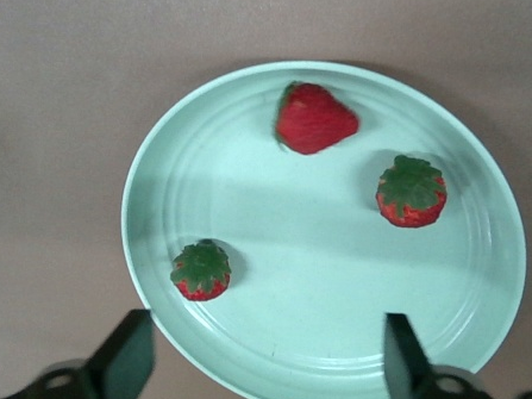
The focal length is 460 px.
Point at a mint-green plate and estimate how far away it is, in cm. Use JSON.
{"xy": [321, 266], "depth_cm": 25.1}
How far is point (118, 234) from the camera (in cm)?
27.7
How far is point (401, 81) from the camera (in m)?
0.212
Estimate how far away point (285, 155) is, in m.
0.232
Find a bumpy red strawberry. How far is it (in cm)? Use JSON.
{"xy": [200, 275], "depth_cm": 24.4}
